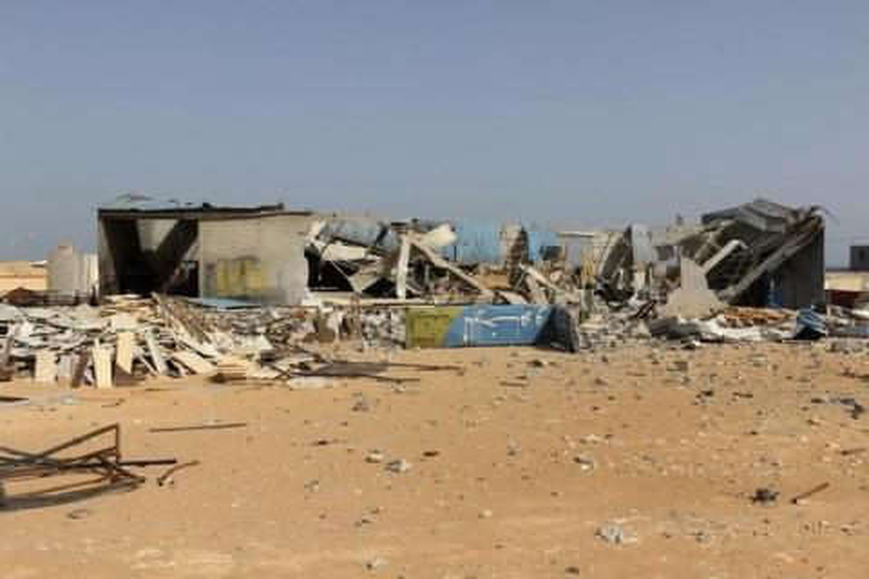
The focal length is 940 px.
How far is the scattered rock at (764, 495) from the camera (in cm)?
671.5
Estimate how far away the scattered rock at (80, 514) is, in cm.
646.1
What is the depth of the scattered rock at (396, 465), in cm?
790.0
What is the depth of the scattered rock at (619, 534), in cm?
578.9
